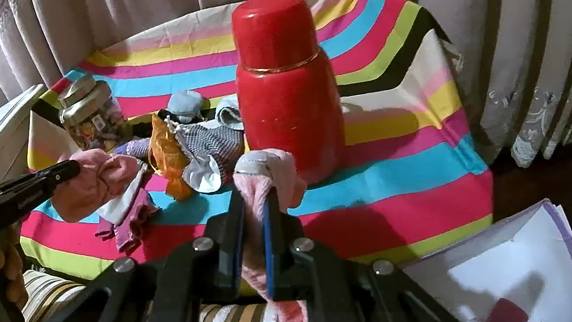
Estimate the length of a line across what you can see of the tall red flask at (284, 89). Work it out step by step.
True size ~ 11.1 cm
Opposite edges: (238, 99), (335, 80)
Apparent size = sqrt((335 - 238)**2 + (99 - 80)**2) = 99 px
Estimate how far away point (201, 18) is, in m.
0.641
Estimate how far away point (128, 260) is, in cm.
6.6
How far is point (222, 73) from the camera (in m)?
0.659
